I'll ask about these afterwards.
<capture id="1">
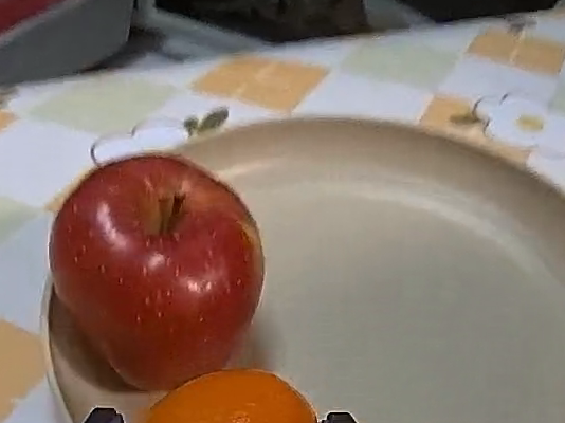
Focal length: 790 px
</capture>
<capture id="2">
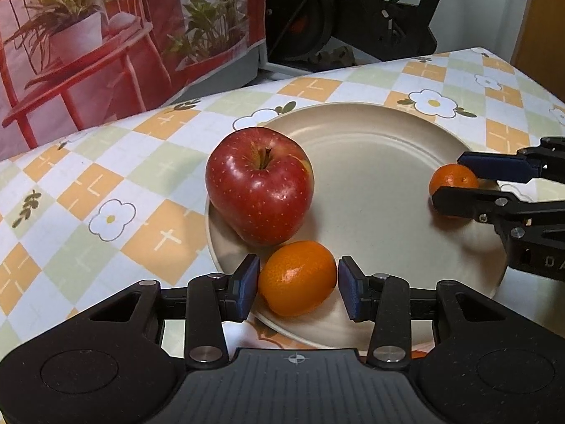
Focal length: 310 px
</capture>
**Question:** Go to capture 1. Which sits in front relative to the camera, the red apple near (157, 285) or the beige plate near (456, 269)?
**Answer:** The red apple

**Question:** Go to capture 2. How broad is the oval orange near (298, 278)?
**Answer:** 3.9 centimeters

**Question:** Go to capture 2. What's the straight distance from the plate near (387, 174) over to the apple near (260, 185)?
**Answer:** 11.2 centimeters

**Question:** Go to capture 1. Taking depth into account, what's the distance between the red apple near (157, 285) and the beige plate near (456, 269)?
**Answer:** 12.5 centimeters

